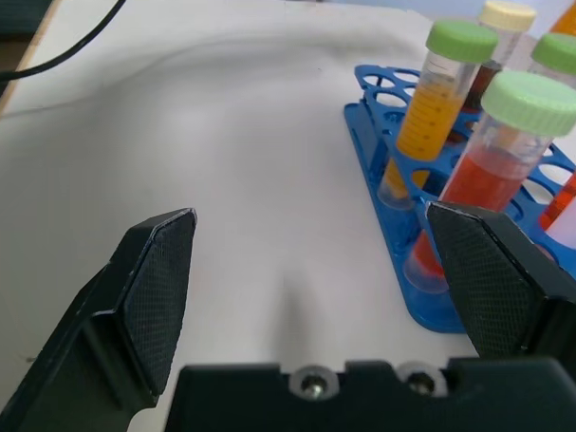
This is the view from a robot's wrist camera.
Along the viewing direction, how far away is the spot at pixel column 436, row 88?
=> Approx. 0.202 m
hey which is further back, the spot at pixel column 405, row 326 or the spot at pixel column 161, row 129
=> The spot at pixel column 161, row 129
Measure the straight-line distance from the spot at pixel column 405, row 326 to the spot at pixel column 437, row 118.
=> Approx. 0.116 m
